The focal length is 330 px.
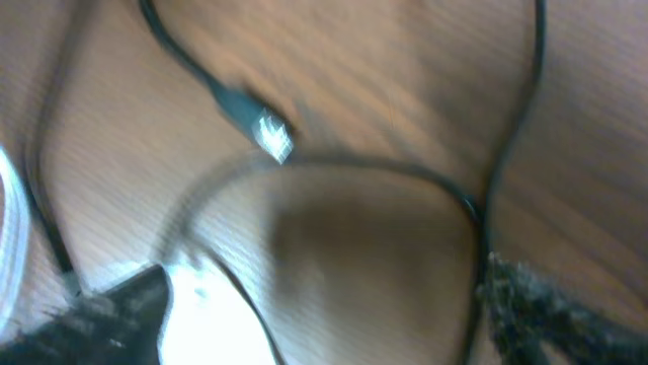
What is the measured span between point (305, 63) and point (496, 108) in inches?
3.70

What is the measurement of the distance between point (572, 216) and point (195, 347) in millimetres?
179

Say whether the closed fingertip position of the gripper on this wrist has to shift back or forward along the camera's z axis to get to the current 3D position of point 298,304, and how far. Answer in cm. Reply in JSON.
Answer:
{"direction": "forward", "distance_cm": 5.0}

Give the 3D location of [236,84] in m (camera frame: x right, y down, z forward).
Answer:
(-0.041, -0.046, 0.158)

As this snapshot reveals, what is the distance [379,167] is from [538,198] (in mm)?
75

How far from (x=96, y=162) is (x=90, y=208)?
0.070ft

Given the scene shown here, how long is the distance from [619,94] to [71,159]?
0.263 meters

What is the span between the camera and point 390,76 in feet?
0.518

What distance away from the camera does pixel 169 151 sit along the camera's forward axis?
15.4 cm

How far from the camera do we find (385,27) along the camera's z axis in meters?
0.161

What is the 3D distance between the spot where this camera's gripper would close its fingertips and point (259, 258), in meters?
0.060

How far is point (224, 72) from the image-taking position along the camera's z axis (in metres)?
0.159

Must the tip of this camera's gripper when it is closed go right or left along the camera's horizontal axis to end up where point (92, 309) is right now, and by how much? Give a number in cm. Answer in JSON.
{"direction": "left", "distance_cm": 4.7}

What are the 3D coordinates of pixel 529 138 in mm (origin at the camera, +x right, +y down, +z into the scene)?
(98, -20, 154)

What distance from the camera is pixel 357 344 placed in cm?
14.3

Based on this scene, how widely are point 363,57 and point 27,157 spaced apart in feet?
0.549

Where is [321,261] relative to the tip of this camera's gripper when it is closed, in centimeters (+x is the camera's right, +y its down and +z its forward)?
(0.0, 0.1, 5.3)

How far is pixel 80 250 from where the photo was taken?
0.487 feet

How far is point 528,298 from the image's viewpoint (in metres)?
0.080

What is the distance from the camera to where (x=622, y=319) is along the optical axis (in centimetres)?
14.3

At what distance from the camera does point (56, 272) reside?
0.483 ft

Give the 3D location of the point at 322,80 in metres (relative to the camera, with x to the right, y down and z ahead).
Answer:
(0.001, -0.048, 0.158)
